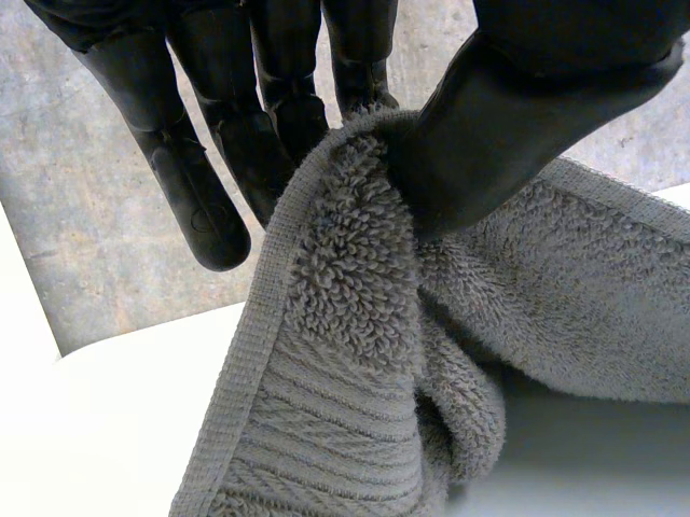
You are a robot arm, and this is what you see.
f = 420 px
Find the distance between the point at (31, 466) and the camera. 33.7 centimetres.
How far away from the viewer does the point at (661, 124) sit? 77.7 centimetres.
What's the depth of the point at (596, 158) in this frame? 75.4 centimetres.
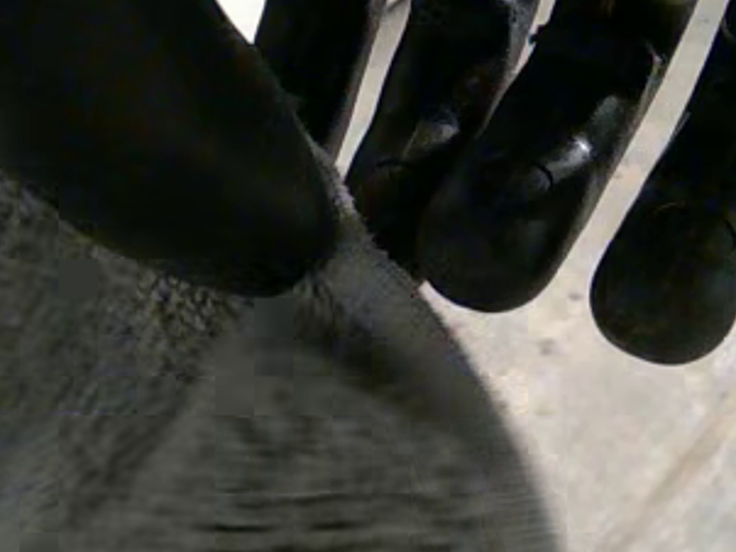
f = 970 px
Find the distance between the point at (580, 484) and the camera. 64.9 centimetres.
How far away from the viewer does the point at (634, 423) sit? 67.7 centimetres.
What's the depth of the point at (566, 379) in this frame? 71.5 centimetres.
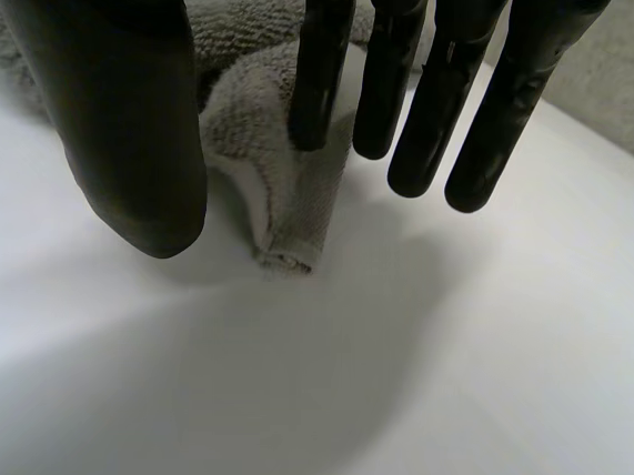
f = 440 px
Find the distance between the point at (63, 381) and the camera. 19.8 centimetres.
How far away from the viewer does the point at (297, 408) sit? 21.1 centimetres.
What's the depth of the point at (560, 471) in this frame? 22.2 centimetres.
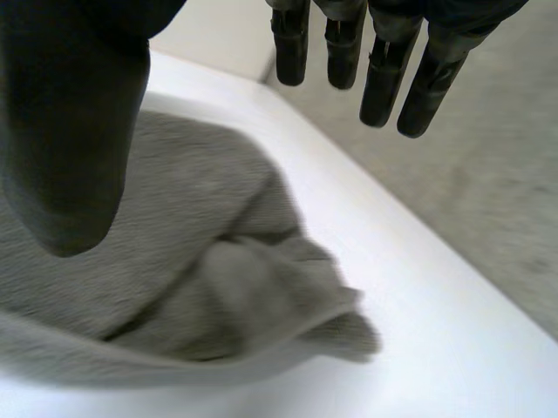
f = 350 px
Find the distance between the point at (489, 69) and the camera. 58.2 centimetres.
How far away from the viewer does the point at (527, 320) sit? 53.9 centimetres.
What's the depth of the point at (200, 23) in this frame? 79.4 centimetres.
